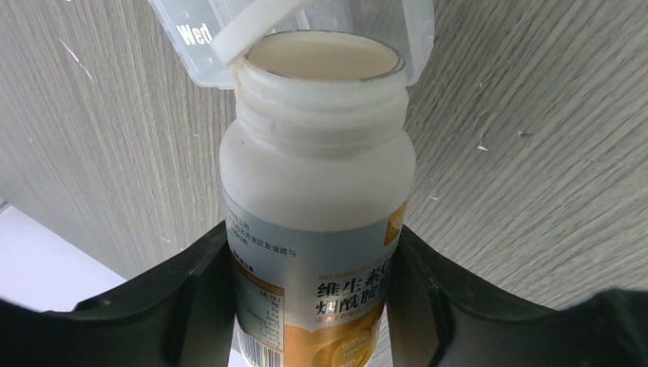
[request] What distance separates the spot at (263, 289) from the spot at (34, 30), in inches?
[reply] 8.5
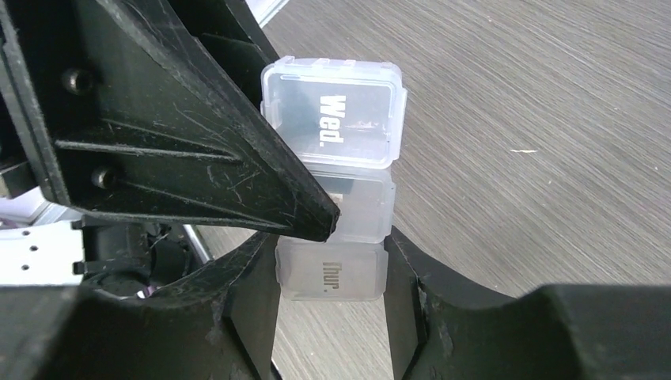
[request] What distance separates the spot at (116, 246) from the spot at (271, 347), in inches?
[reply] 12.7
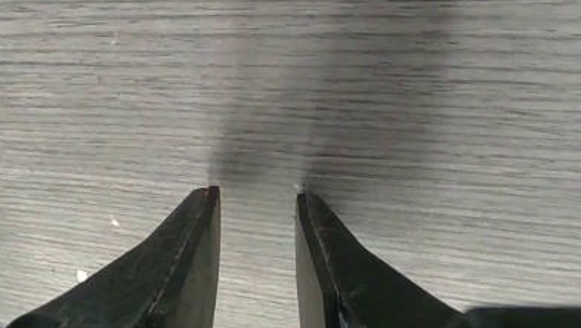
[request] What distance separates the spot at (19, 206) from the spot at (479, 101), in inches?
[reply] 5.1
